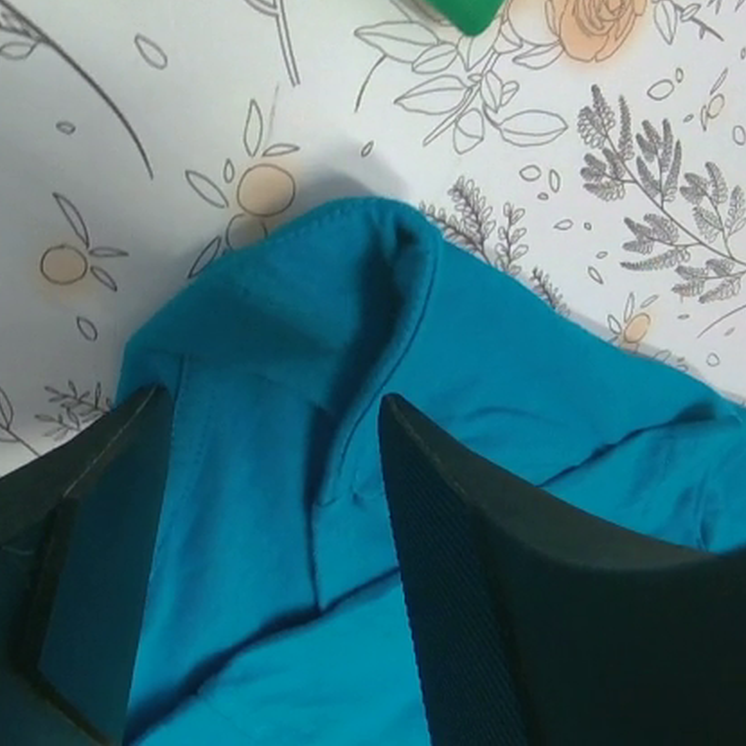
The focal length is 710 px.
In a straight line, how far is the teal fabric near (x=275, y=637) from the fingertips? Around 8.9 centimetres
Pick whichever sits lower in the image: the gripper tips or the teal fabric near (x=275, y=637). The teal fabric near (x=275, y=637)
